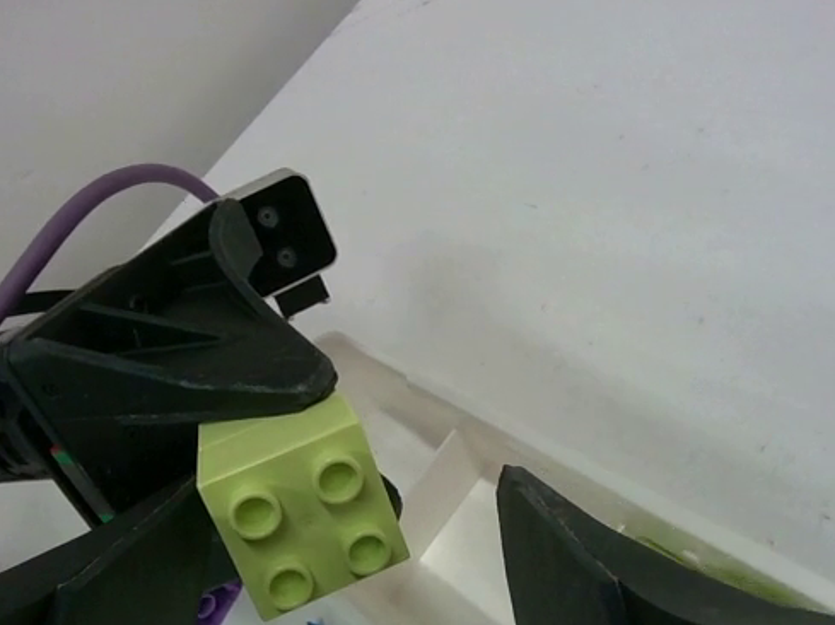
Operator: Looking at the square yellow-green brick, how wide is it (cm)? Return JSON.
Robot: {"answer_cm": 3.2}
